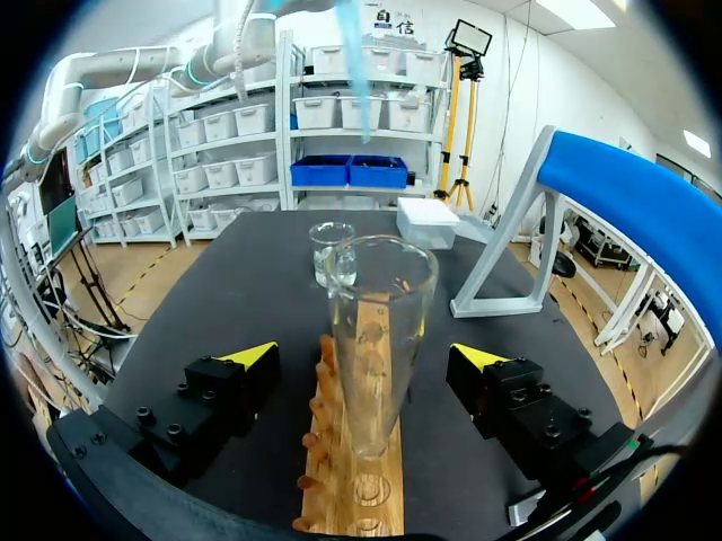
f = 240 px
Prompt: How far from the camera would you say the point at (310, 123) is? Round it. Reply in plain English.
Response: I'd say 1.4 meters.

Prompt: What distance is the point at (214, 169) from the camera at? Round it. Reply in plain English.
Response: Close to 1.6 meters.

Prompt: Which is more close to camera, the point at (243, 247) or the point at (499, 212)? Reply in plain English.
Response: Going with the point at (243, 247).

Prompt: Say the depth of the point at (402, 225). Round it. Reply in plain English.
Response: Maybe 0.5 meters.

